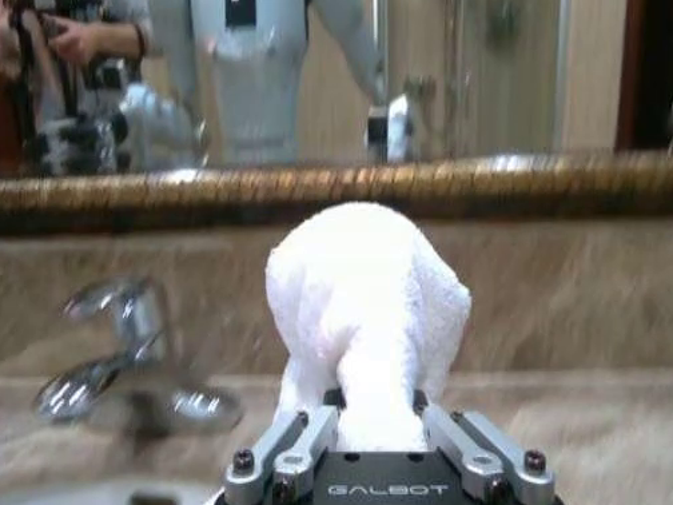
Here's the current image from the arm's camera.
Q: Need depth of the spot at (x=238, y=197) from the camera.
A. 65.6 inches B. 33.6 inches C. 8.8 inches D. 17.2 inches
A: D. 17.2 inches
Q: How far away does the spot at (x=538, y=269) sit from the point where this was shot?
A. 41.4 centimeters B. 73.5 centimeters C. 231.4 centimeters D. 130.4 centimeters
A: A. 41.4 centimeters
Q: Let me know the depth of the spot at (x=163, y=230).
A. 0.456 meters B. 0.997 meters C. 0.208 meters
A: A. 0.456 meters
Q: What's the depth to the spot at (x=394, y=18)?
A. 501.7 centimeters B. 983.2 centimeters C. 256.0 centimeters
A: C. 256.0 centimeters
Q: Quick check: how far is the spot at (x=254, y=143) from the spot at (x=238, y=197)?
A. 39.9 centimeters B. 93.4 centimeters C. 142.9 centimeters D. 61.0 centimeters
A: D. 61.0 centimeters
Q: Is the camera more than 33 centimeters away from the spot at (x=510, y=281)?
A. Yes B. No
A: A. Yes
